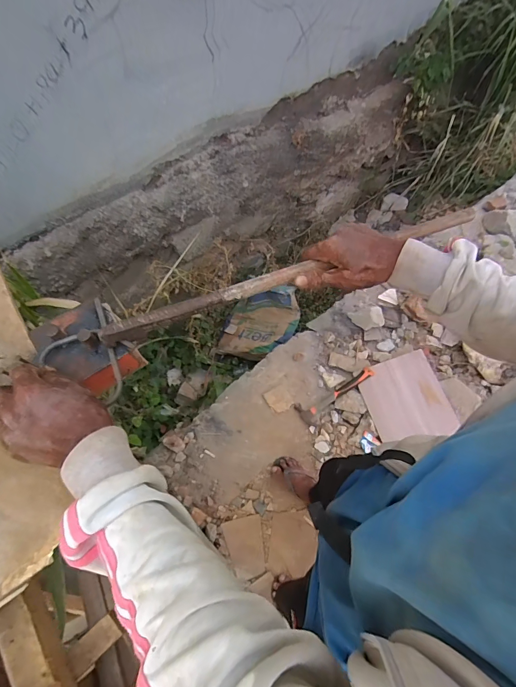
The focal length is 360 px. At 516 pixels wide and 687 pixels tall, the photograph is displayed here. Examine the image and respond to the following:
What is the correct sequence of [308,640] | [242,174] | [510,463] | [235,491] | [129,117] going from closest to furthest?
1. [510,463]
2. [308,640]
3. [129,117]
4. [235,491]
5. [242,174]

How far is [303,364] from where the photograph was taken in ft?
5.010

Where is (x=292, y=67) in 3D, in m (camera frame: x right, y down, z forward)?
(0.136, -1.082, 1.399)

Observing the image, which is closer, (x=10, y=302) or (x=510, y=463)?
(x=510, y=463)

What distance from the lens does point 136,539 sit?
11.33 inches

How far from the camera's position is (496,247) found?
1.667m

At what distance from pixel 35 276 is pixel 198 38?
3.052 ft

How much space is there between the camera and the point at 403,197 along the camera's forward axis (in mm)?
2470

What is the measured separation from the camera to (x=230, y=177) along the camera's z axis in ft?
5.051

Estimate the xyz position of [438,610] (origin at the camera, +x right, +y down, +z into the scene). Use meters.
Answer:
(0.087, 0.129, 0.173)

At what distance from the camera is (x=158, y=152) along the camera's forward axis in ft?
4.271

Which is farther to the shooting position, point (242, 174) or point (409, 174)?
point (409, 174)

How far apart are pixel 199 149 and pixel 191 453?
1.179m

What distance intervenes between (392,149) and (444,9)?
25.51 inches

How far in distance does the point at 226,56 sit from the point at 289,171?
0.637m

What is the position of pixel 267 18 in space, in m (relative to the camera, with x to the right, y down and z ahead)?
(0.032, -1.055, 1.161)

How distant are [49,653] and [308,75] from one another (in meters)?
1.918

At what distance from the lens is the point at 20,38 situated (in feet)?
2.707

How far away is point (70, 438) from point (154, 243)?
4.227 ft

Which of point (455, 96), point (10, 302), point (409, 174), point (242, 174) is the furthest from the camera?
point (409, 174)

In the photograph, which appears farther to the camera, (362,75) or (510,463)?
(362,75)

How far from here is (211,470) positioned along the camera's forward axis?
4.359 ft

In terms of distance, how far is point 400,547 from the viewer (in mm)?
241
